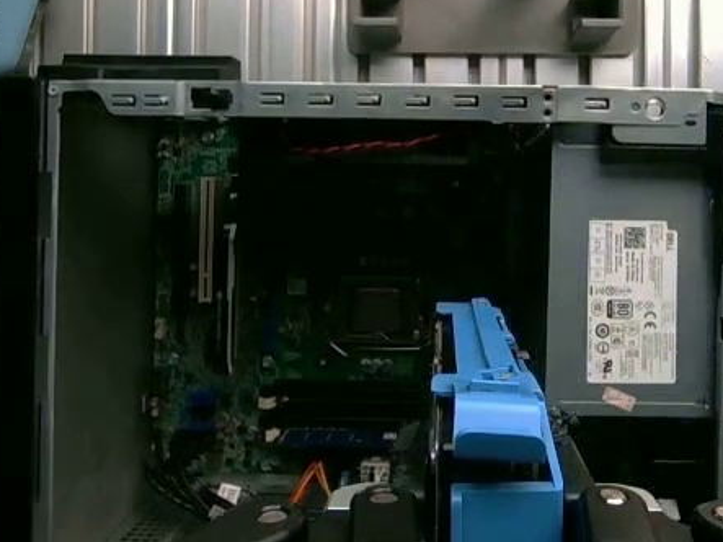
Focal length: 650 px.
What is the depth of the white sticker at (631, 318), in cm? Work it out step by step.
Physical size ≈ 7.7 cm
Edge pixels: (631, 221), (631, 382)
Size in pixels = 382 − 221 = 161 px
Distance from the camera = focal length × physical size ÷ size in pixels = 650 × 7.7 ÷ 161 = 31.1 cm
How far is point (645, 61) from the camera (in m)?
0.463
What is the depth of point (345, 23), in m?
0.463
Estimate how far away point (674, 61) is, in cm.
46.3
